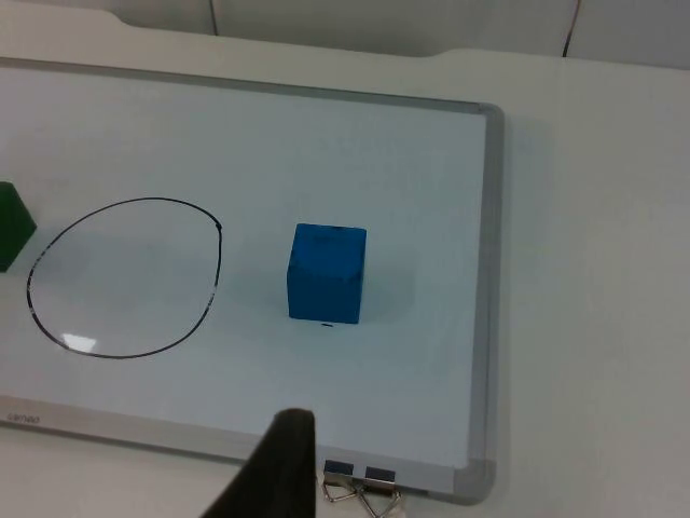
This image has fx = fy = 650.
Question: Is the point at (222, 356) nearer the camera than the point at (659, 212) is?
Answer: Yes

Question: In this image, is the blue cube at pixel (326, 271) over 20cm away from the camera?
Answer: Yes

Question: Which object has the greater depth, the point at (299, 382) or the point at (645, 87)?
Answer: Looks like the point at (645, 87).

